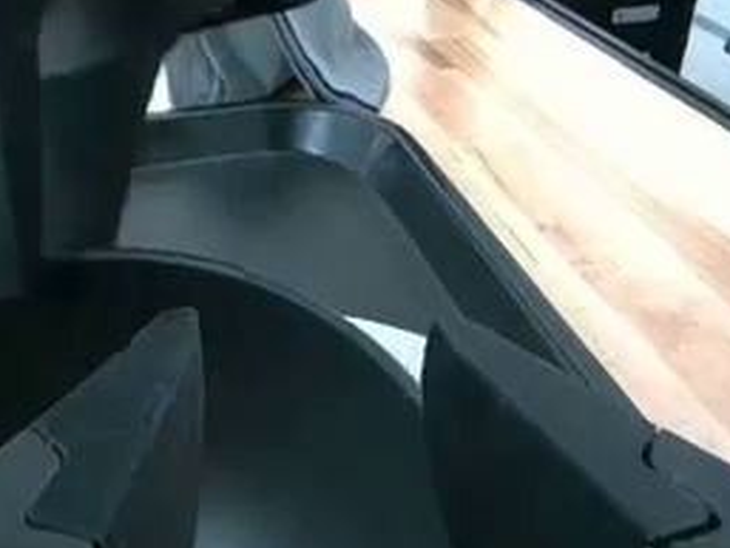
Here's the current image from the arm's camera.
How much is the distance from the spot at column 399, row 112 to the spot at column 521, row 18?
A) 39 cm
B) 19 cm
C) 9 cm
B
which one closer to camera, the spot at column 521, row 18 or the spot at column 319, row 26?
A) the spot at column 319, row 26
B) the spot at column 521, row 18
A
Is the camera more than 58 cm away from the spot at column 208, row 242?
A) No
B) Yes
A
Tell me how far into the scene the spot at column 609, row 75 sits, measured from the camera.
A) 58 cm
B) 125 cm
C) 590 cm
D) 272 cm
A
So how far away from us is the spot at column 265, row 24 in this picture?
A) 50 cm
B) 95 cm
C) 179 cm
A
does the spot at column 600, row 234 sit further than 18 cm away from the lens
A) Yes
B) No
A
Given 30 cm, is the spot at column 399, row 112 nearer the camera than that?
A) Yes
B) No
B
